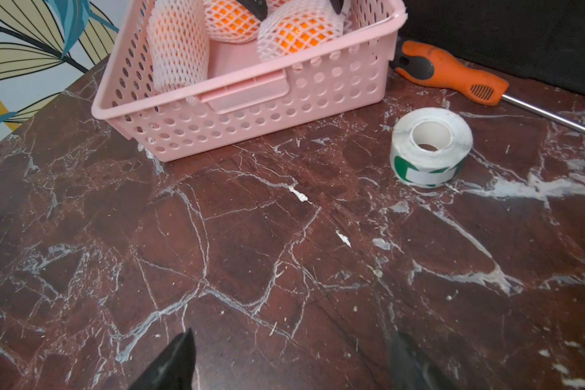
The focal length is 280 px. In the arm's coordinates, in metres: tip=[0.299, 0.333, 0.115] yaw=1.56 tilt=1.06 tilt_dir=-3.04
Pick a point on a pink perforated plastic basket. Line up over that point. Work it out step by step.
Pink perforated plastic basket: pixel (264, 117)
Spot straight below the gripper: (322, 364)
Gap right in the image ≈ -0.038 m
Gap up in the image ≈ 0.181 m
Image right, in the arm's axes = (cos(yaw), sin(yaw)) = (cos(1.56), sin(1.56)) = (0.011, 1.000)
Image up, in the arm's axes = (-sin(yaw), cos(yaw)) = (-1.000, 0.011)
Move = gap right * image right + gap up * image up = -0.038 * (0.011, 1.000) + 0.181 * (-1.000, 0.011) = (-0.181, -0.036) m
New position = tip + move = (0.299, 0.333) + (-0.181, -0.036) = (0.118, 0.297) m
Length of the move = sqrt((-0.181)^2 + (-0.036)^2) = 0.185 m
Lined up before the move (within 0.02 m)? 0.185 >= 0.02, so no
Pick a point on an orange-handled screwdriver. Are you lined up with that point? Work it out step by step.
Orange-handled screwdriver: pixel (452, 71)
Spot straight below the gripper: (322, 364)
Gap right in the image ≈ 0.128 m
Gap up in the image ≈ 0.199 m
Image right, in the arm's axes = (cos(yaw), sin(yaw)) = (cos(1.56), sin(1.56)) = (0.011, 1.000)
Image up, in the arm's axes = (-sin(yaw), cos(yaw)) = (-1.000, 0.011)
Move = gap right * image right + gap up * image up = 0.128 * (0.011, 1.000) + 0.199 * (-1.000, 0.011) = (-0.198, 0.130) m
New position = tip + move = (0.299, 0.333) + (-0.198, 0.130) = (0.101, 0.463) m
Length of the move = sqrt((-0.198)^2 + 0.130^2) = 0.237 m
Lined up (within 0.02 m)? 0.237 >= 0.02, so no
